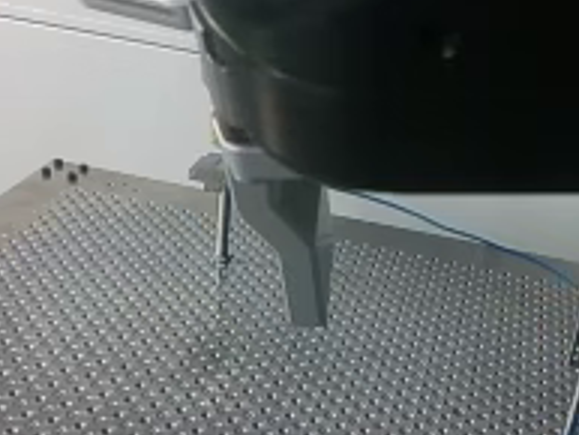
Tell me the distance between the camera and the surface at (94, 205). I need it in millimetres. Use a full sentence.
The estimated depth of the surface at (94, 205) from the camera is 1015 mm.

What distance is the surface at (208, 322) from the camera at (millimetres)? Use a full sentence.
The surface at (208, 322) sits 824 mm from the camera.

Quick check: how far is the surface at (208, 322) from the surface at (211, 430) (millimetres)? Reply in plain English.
Straight-line distance, the surface at (208, 322) to the surface at (211, 430): 153 mm.

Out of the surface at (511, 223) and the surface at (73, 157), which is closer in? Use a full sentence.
Of the surface at (511, 223) and the surface at (73, 157), the lower depth value goes to the surface at (511, 223).

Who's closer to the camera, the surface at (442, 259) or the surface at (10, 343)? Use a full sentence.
When the surface at (442, 259) and the surface at (10, 343) are compared by distance to the camera, the closer is the surface at (10, 343).

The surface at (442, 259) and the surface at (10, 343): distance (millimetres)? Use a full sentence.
Taking depth into account, the surface at (442, 259) and the surface at (10, 343) are 444 mm apart.

